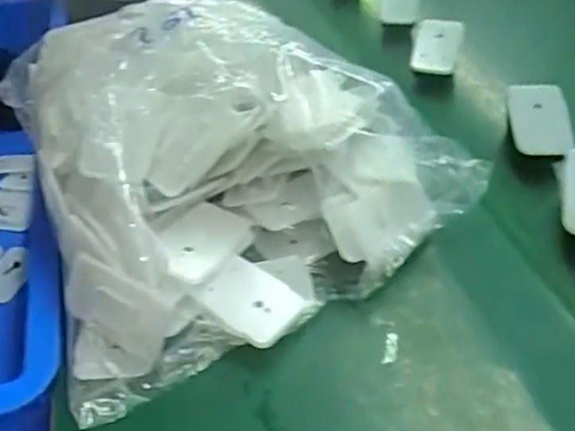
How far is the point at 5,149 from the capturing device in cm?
68.5

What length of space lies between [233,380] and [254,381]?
0.012m

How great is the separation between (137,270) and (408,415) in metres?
0.165

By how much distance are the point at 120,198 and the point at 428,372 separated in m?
0.197

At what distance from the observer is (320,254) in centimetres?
37.5

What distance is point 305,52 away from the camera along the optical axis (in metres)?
0.378

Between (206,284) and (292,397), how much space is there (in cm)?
8.2

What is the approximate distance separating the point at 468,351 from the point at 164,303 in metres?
0.174

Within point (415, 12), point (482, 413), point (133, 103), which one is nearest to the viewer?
point (482, 413)

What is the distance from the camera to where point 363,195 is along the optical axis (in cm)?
36.3

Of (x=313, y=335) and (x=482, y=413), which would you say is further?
(x=313, y=335)

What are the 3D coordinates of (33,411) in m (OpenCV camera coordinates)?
(-0.145, 0.112, 0.337)

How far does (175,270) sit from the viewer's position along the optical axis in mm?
343

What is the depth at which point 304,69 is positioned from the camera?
1.239 feet

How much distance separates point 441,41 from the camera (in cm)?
52.3

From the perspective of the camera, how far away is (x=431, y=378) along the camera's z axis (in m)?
0.312

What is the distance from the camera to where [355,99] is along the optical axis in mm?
371

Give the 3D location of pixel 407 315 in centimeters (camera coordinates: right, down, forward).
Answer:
(7.1, 5.9, 34.3)

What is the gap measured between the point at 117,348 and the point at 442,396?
0.599ft

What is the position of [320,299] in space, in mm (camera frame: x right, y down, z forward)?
(20, 51, 354)

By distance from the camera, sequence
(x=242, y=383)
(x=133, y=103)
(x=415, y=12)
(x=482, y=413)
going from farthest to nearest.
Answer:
(x=415, y=12), (x=133, y=103), (x=242, y=383), (x=482, y=413)

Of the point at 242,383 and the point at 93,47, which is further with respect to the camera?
the point at 93,47

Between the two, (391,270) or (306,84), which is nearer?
(391,270)
